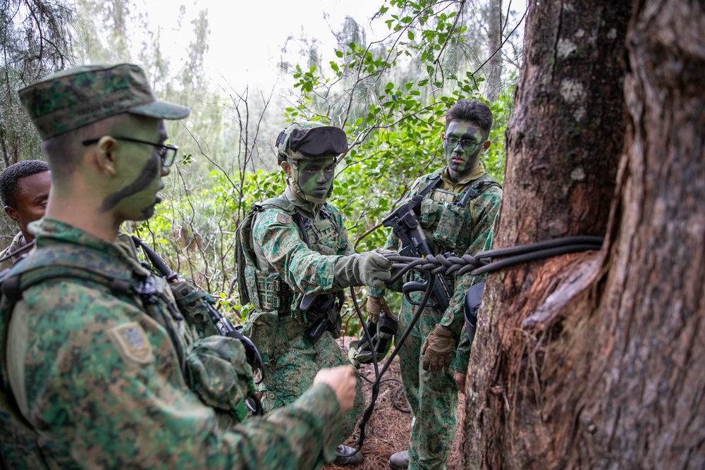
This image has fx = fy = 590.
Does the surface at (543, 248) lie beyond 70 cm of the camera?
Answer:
Yep.
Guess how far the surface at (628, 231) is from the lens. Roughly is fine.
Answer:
Approximately 81 cm.
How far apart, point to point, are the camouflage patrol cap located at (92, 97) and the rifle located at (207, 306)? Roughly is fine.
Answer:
Just about 42 cm.
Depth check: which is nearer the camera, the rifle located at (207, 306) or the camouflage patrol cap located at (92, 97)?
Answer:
That's the camouflage patrol cap.
